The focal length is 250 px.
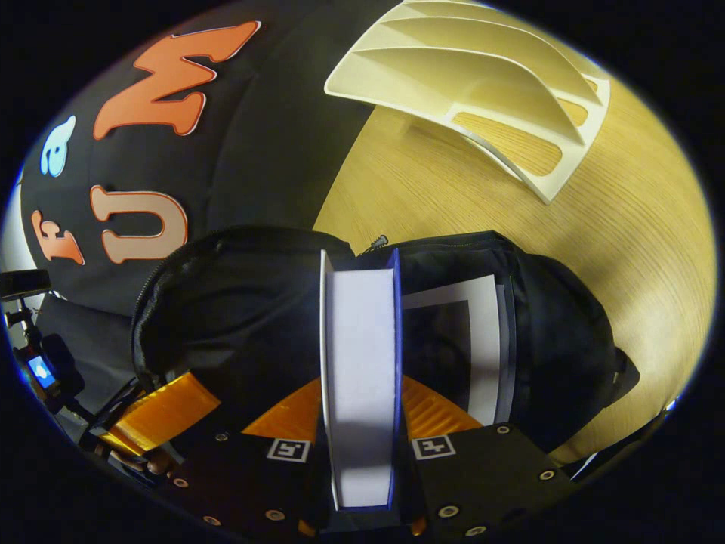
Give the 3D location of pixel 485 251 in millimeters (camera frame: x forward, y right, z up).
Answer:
(202, 114, 22)

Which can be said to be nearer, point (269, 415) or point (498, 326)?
point (269, 415)

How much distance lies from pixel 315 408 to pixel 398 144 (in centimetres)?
44.5

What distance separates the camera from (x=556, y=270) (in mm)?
145

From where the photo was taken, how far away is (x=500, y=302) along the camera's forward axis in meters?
0.178

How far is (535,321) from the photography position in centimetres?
14.8

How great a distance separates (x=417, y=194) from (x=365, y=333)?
0.280 m

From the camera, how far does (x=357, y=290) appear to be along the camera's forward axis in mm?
116

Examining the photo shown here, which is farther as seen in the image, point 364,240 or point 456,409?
point 364,240

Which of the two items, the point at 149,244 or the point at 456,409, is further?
the point at 149,244

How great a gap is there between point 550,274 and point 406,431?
16.5 cm

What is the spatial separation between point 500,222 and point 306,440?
0.249 metres

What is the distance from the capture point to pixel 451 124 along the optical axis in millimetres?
107

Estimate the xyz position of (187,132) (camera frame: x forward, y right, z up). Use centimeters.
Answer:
(31.2, -35.3, 33.1)

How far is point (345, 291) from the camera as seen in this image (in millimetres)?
115

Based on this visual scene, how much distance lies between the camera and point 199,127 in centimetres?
31.9

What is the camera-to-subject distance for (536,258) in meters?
0.162

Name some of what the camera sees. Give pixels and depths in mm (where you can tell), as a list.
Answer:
- book (471, 340): 190 mm
- schoolbag (230, 318)
